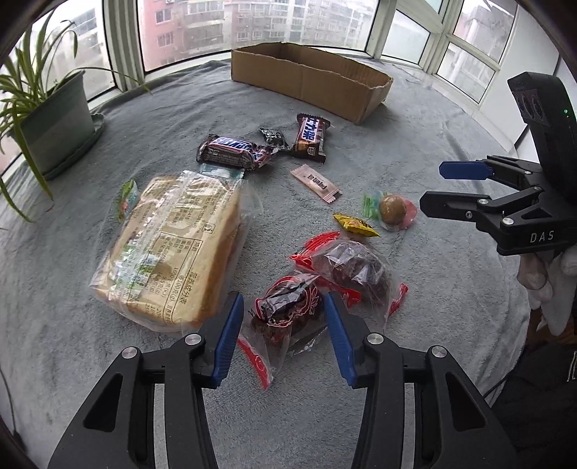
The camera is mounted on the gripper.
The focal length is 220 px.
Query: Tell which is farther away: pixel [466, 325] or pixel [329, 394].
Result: Comparing pixel [329, 394] and pixel [466, 325], the more distant object is pixel [466, 325].
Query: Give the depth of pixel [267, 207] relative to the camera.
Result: Relative to the camera, pixel [267, 207] sits at a depth of 18.1 cm.
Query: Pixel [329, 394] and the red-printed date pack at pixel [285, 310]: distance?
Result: The distance from pixel [329, 394] to the red-printed date pack at pixel [285, 310] is 6.8 cm.
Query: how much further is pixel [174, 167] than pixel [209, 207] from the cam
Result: The additional distance from the camera to pixel [174, 167], beyond pixel [209, 207], is 6.5 cm.
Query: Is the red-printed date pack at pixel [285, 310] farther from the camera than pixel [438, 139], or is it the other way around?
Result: Comparing how far the red-printed date pack at pixel [285, 310] and pixel [438, 139] are from the camera, the farther is pixel [438, 139].
